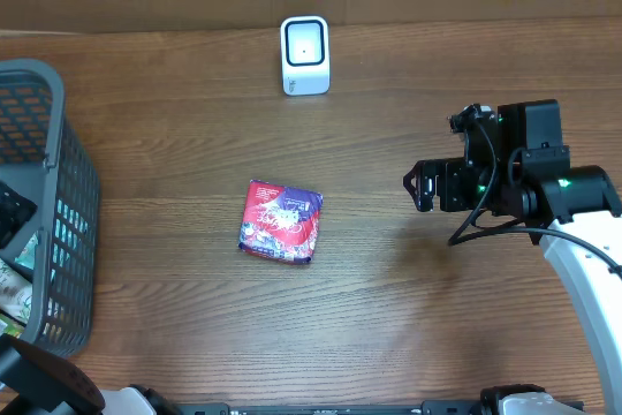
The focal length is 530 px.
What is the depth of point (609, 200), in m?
0.486
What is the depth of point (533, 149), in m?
0.548
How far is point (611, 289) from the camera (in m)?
0.442
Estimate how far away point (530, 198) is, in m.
0.508
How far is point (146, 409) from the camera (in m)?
0.669
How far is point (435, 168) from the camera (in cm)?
67.4
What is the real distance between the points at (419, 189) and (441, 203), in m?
0.032
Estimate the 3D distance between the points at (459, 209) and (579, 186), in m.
0.182
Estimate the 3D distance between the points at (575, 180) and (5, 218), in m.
0.662
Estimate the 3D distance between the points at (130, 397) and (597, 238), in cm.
55.3
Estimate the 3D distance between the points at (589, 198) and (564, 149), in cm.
8.0
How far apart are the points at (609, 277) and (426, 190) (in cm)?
25.8
